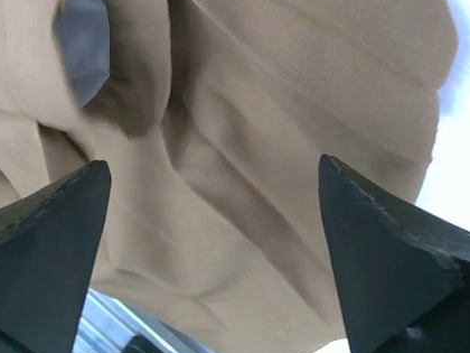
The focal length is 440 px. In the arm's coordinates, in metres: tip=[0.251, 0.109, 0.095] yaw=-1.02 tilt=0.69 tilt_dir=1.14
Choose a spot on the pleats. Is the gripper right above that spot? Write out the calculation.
Pleats: pixel (293, 62)
Where the gripper would land: (276, 110)
Gap right in the image ≈ 0.011 m
Gap up in the image ≈ 0.026 m
Image right, in the arm's axes = (cos(yaw), sin(yaw)) = (cos(-1.02), sin(-1.02)) = (0.523, -0.852)
Image up, in the arm's axes = (-sin(yaw), cos(yaw)) = (0.852, 0.523)
Move = gap right × image right + gap up × image up = 0.011 × (0.523, -0.852) + 0.026 × (0.852, 0.523) = (0.028, 0.004) m
New position = tip + move = (0.251, 0.109) + (0.028, 0.004) = (0.279, 0.113) m
Distance to move = √(0.028² + 0.004²) = 0.028 m
Lined up (within 0.02 m)? 0.028 ≥ 0.02, so no
